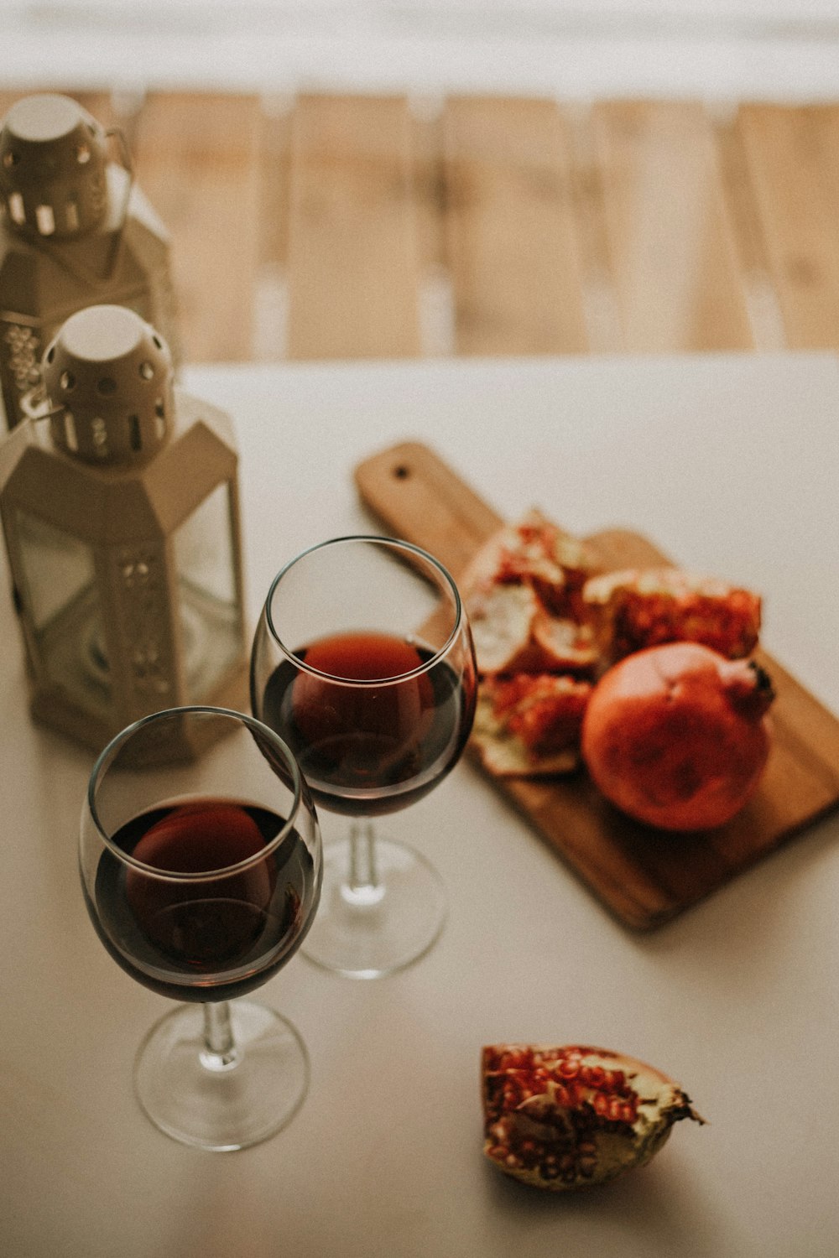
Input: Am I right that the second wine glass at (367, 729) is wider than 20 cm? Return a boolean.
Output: False
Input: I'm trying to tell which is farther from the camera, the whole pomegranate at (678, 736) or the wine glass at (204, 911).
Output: That would be the whole pomegranate.
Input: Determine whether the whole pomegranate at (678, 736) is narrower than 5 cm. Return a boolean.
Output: False
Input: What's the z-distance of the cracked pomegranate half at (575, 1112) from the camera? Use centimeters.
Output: Roughly 78.2 cm from the viewpoint.
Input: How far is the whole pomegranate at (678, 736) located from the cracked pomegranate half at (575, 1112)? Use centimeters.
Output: Around 16.5 cm.
